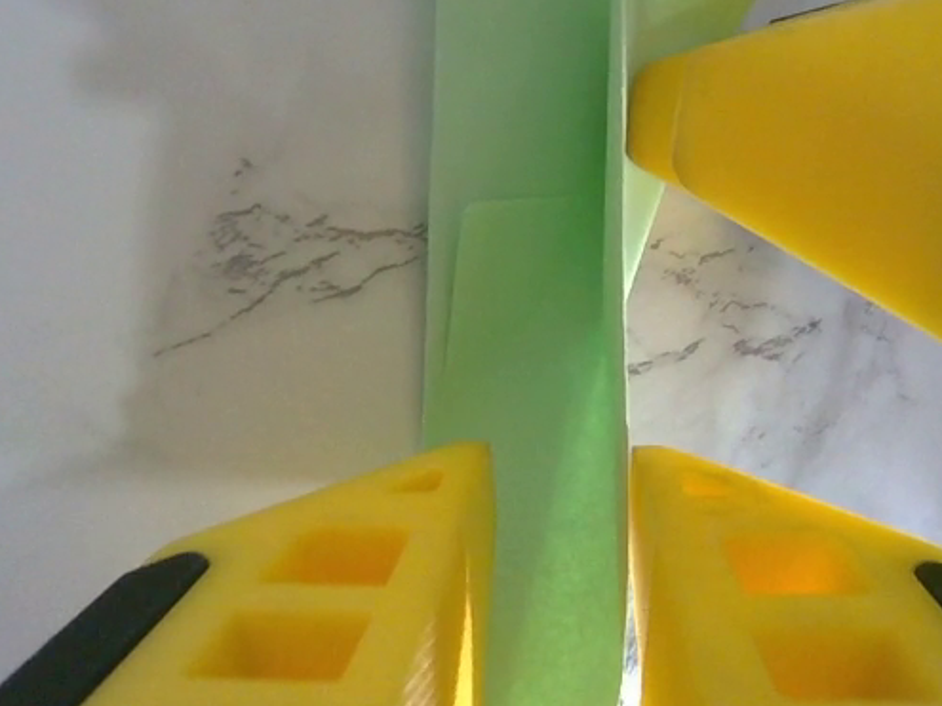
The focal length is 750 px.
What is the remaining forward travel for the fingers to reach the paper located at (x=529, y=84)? Approximately 3.6 centimeters
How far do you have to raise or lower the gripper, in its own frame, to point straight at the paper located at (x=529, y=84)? Up 4.1 centimeters
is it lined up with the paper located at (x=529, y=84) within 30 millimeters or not No
